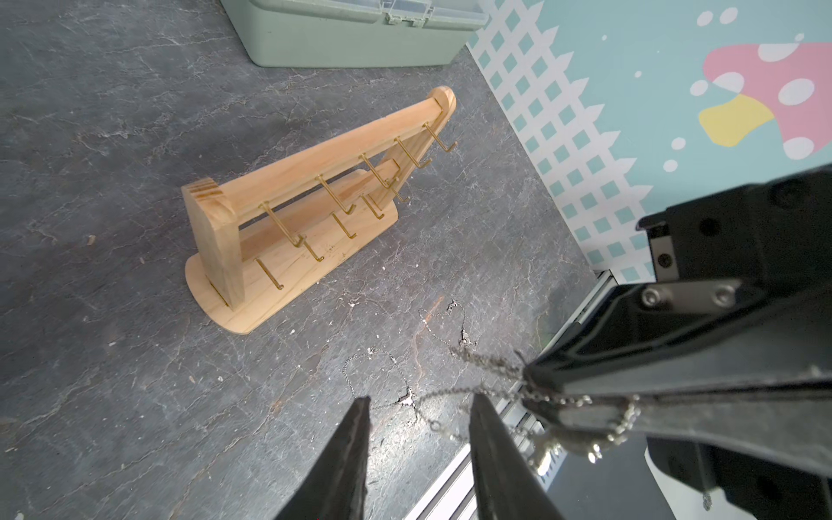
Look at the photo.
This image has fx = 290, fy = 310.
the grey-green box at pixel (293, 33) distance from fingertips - 43.7cm.
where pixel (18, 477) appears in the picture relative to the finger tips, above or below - Below.
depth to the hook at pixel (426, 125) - 26.4cm.
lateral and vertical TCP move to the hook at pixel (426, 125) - 0.6cm to the right, 6.5cm up.
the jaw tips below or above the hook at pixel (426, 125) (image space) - Below.
